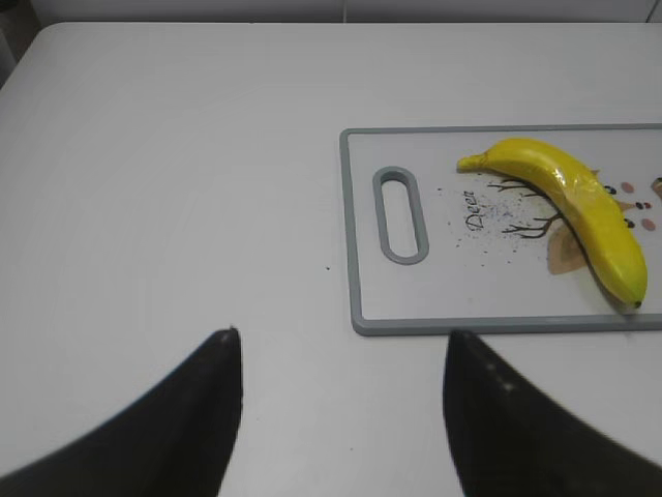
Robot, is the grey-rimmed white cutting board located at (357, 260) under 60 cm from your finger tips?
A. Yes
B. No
A. Yes
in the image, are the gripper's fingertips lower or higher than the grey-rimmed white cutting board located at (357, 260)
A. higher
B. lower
B. lower
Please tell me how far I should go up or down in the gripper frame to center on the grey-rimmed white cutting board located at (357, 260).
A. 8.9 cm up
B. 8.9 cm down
B. 8.9 cm down
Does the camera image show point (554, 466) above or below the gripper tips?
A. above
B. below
B. below
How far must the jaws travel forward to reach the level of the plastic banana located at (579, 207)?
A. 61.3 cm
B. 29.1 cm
B. 29.1 cm
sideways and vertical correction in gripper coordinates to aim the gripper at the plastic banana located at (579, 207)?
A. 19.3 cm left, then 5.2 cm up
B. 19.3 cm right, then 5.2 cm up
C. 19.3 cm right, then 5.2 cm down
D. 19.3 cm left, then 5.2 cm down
C. 19.3 cm right, then 5.2 cm down
